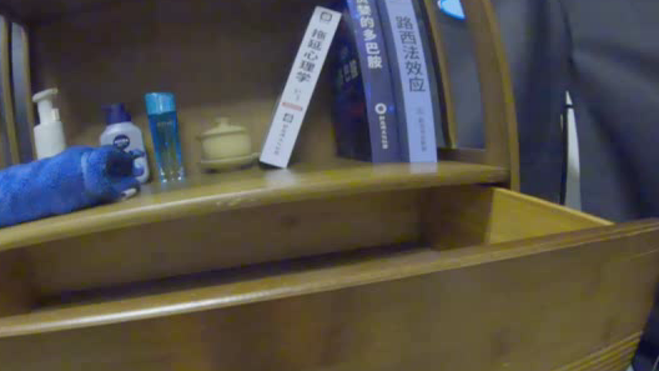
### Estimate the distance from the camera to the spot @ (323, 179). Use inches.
13.9 inches

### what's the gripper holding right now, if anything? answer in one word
nothing

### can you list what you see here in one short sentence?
there's a blue towel, a few bottles, a lidded cream cup, some books and an open wooden drawer.

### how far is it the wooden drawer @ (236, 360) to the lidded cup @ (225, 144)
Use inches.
17.1 inches

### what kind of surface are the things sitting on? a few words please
a wooden shelf

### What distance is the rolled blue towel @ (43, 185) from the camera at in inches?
11.6 inches

